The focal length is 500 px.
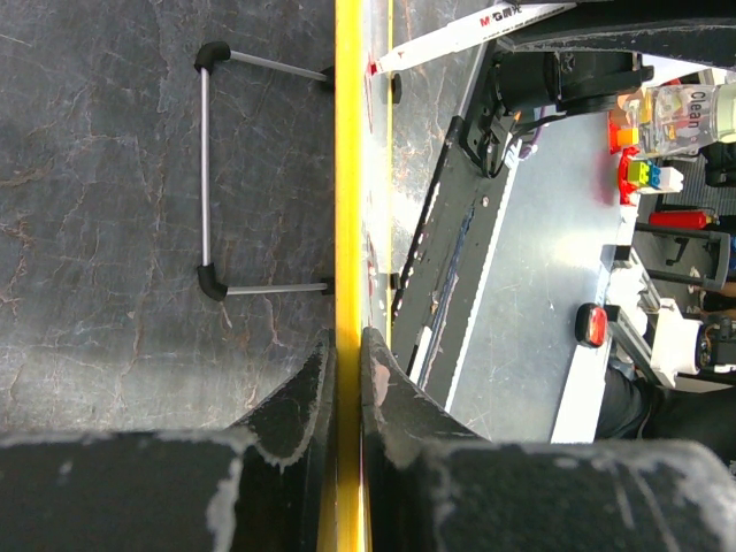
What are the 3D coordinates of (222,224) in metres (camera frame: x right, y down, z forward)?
(-0.093, -0.033, 0.316)

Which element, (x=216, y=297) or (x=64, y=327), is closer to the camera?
(x=64, y=327)

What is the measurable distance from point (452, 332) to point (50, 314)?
0.367m

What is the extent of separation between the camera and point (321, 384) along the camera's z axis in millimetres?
102

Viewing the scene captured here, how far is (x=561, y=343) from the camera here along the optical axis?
0.728 meters

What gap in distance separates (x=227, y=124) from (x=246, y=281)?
102mm

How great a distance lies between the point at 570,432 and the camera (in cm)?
77.1

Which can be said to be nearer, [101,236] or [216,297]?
[101,236]

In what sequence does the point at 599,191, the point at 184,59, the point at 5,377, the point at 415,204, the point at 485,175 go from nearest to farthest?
the point at 5,377 < the point at 184,59 < the point at 415,204 < the point at 485,175 < the point at 599,191

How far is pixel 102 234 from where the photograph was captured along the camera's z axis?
263 mm

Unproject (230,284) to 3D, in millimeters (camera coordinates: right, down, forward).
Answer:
(-90, 6, 323)

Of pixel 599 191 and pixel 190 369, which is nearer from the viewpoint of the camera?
pixel 190 369

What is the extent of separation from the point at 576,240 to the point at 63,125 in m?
0.682

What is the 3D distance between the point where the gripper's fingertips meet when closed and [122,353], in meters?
0.184

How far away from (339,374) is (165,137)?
235 mm

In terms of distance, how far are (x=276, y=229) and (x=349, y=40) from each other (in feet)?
0.792

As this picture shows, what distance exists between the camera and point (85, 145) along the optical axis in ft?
0.836

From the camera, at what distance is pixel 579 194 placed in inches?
29.35

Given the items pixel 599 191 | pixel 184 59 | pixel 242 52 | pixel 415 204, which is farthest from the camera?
pixel 599 191

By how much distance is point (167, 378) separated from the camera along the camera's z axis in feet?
0.967

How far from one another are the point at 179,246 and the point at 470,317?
33.8 centimetres

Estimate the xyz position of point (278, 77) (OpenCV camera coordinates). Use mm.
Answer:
(-62, -138, 343)

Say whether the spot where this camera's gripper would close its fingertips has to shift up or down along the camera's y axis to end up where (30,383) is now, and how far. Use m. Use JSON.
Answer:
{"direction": "down", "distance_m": 0.035}

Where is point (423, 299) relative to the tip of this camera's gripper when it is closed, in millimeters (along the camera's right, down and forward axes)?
(59, 3, 329)

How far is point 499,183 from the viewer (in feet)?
1.869

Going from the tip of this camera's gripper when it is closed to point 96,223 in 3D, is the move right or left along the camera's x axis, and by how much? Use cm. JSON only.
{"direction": "left", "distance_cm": 14.0}

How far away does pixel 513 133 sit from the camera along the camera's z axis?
1.902ft
